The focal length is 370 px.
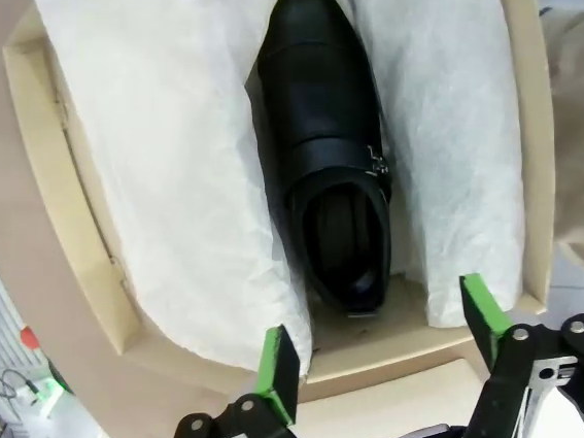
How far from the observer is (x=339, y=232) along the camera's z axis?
0.853 feet

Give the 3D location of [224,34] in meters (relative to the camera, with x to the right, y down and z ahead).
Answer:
(-0.037, -0.097, 0.179)

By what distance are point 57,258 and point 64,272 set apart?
19mm

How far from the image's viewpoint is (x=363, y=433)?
34.9 centimetres

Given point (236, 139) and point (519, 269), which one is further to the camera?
point (519, 269)

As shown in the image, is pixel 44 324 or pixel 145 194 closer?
pixel 145 194

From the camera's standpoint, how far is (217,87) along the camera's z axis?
0.628 ft

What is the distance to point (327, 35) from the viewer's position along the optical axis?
220 mm

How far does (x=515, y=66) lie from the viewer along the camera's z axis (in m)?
0.21

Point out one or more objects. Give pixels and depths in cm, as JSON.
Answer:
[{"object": "box", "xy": [75, 221], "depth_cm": 32.2}]

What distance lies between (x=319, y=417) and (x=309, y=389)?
4.3 cm

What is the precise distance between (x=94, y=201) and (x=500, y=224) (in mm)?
362

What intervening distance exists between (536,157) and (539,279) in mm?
106

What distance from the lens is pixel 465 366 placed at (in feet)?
1.35

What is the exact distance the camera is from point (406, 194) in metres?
0.27

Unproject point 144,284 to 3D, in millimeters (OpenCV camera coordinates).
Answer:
(-131, 58, 312)

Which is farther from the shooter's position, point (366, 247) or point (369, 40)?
point (366, 247)

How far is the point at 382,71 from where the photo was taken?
0.732 feet
